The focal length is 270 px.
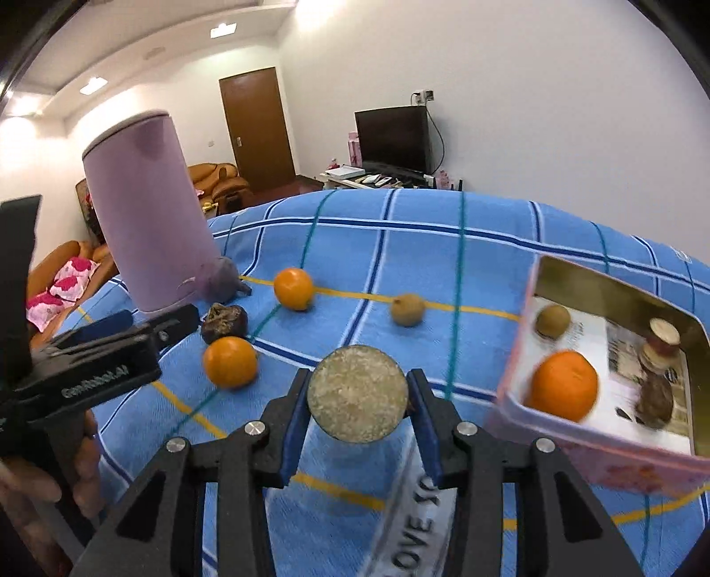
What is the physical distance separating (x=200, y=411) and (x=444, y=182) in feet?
5.173

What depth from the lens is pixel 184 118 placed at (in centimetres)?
267.5

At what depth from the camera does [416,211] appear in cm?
26.2

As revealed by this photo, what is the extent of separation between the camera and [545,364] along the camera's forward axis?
0.413 ft

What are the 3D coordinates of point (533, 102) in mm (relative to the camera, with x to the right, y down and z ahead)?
(804, -933, 788)

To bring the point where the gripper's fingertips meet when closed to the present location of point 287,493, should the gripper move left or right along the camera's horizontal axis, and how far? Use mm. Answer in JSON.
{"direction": "left", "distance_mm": 38}

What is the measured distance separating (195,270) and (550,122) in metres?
1.397

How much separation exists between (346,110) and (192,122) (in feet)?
8.398

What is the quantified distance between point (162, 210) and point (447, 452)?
1.014 ft

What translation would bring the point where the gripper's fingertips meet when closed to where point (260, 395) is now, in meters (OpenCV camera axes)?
(-0.068, 0.025, 0.041)

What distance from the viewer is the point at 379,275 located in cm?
25.1

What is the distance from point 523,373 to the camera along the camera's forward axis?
0.516 ft

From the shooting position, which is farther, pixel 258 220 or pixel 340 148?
pixel 340 148

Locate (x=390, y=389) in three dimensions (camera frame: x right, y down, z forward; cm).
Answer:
(1.1, 3.0, 9.3)

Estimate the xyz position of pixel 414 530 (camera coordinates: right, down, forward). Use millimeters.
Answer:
(27, 106, 94)

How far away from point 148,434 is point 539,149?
4.939 ft

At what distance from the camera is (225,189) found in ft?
9.054

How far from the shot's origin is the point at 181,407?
0.534 ft

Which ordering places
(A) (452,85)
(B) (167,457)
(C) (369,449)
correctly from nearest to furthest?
(B) (167,457) < (C) (369,449) < (A) (452,85)

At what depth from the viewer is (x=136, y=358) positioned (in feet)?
0.287

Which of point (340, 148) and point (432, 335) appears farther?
point (340, 148)

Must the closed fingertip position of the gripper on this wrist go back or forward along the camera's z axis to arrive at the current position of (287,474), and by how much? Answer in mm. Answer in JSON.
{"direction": "back", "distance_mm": 64}

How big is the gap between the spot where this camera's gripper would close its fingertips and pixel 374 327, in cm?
8.7

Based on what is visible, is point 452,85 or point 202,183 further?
point 202,183

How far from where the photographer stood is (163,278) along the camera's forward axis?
0.800 feet

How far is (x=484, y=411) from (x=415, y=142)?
1696mm

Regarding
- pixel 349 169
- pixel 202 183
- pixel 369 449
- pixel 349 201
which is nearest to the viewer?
pixel 369 449
